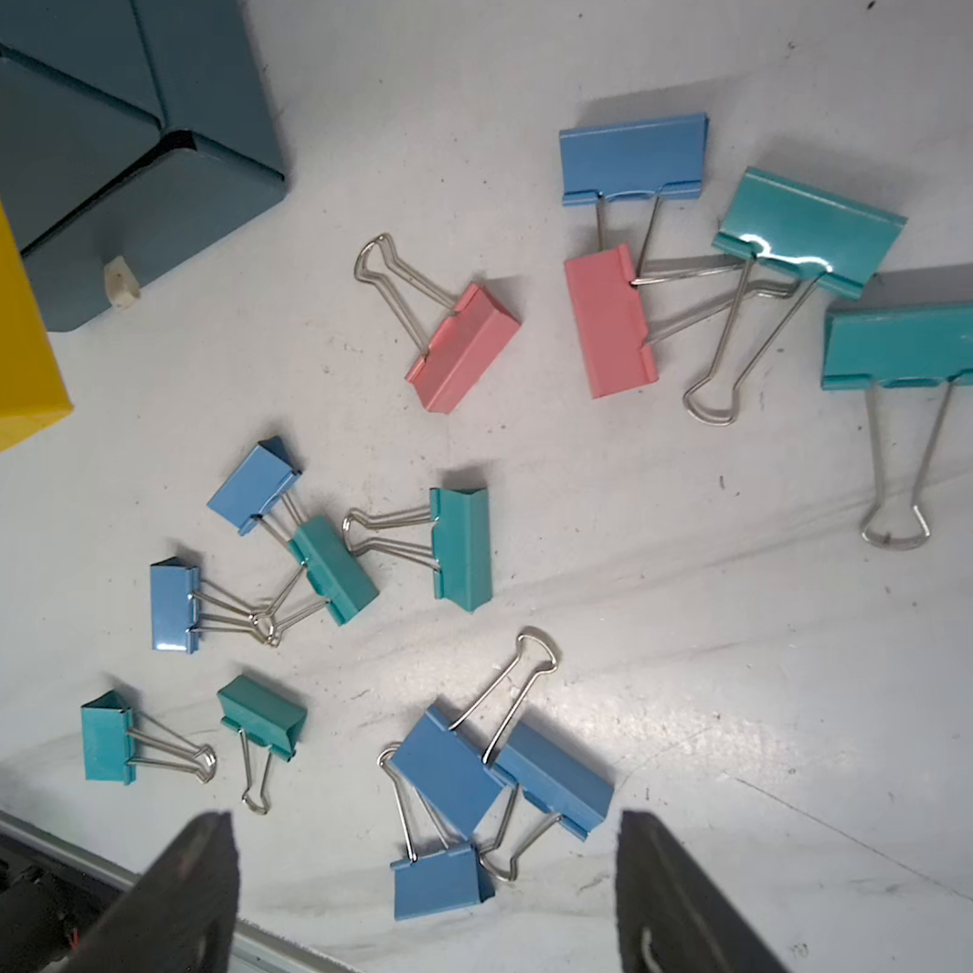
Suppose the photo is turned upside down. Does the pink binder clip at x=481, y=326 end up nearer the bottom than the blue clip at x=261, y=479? yes
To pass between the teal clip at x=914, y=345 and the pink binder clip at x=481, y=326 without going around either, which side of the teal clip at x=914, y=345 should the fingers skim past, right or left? left
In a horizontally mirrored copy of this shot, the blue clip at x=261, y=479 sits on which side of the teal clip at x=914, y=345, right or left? right
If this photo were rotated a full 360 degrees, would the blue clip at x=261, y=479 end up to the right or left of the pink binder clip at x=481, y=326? left
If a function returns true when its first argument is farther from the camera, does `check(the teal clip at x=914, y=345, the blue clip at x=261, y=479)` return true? no
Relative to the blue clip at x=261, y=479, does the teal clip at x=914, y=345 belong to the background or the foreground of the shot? the foreground
